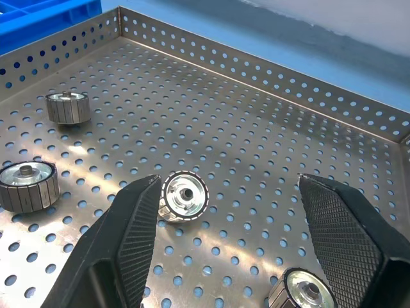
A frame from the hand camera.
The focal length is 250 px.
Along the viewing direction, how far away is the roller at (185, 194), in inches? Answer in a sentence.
The roller at (185, 194) is at a depth of 7.7 in.
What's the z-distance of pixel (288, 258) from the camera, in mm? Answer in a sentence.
From where the picture was taken, pixel (288, 258) is about 207 mm away.
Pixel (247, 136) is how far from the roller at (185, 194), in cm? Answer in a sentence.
The roller at (185, 194) and pixel (247, 136) are 13.3 cm apart.
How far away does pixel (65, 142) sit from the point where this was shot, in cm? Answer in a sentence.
From where the picture was taken, pixel (65, 142) is about 24.4 cm away.
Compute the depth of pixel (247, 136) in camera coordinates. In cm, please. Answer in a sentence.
In camera coordinates, pixel (247, 136) has a depth of 29.9 cm.
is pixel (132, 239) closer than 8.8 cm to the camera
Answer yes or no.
yes
